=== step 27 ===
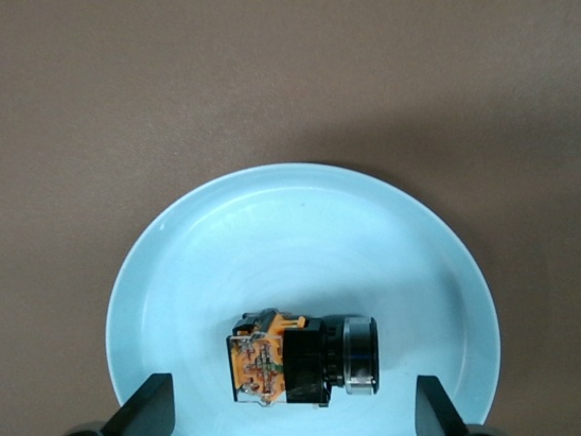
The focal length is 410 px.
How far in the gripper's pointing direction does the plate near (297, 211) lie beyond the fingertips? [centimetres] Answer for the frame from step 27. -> 3 centimetres
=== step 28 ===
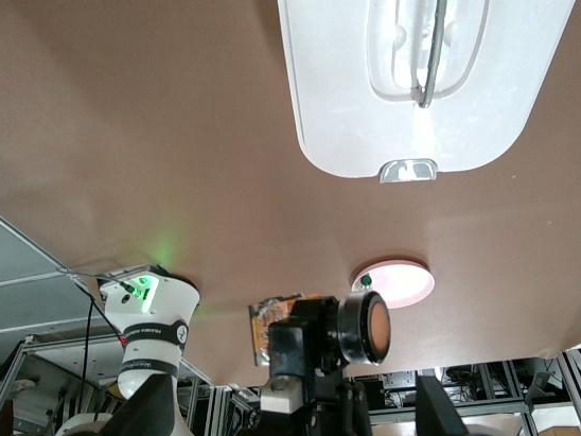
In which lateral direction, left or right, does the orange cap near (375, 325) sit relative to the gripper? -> Right
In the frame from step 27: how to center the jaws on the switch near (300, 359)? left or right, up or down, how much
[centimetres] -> 0 centimetres right and 1 centimetre up
